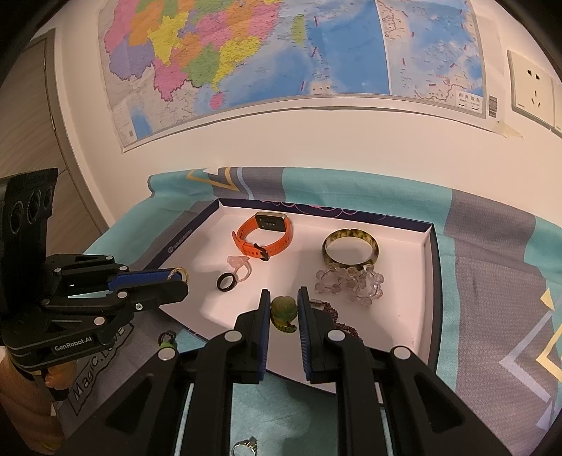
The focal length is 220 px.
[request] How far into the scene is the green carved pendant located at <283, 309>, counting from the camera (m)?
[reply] 0.118 m
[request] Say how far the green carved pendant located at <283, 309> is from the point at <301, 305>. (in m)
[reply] 0.016 m
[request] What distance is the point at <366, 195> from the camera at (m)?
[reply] 0.278 m
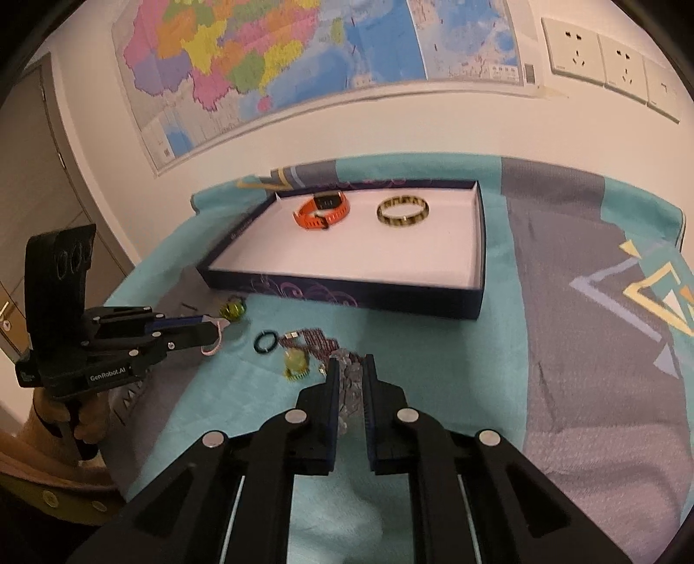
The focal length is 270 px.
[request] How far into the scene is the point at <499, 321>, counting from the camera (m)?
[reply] 0.171 m
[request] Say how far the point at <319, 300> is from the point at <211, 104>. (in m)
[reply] 0.500 m
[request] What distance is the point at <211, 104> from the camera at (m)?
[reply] 0.380 m
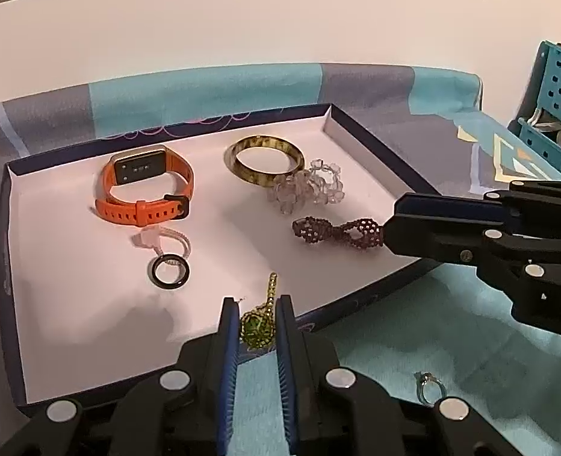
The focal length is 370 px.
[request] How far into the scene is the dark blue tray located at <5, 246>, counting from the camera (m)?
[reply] 0.174 m
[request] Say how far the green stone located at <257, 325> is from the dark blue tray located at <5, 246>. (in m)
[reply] 0.161 m
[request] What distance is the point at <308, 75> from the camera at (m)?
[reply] 0.393 m
